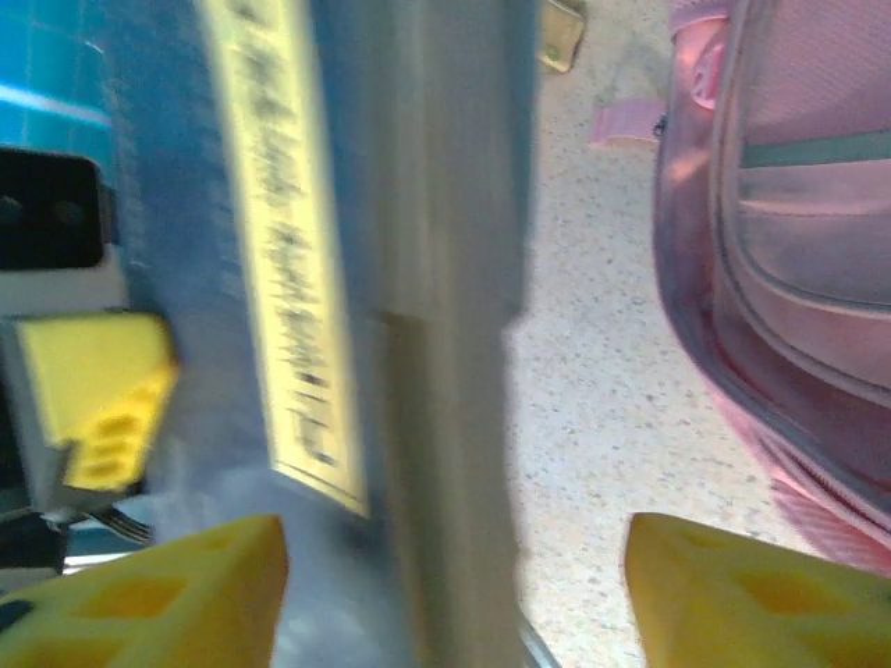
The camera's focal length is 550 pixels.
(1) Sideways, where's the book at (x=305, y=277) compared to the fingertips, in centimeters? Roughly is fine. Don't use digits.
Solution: left: three centimetres
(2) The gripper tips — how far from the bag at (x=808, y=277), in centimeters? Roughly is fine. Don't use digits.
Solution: seventeen centimetres
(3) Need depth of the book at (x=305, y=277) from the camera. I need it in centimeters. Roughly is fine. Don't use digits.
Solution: ten centimetres
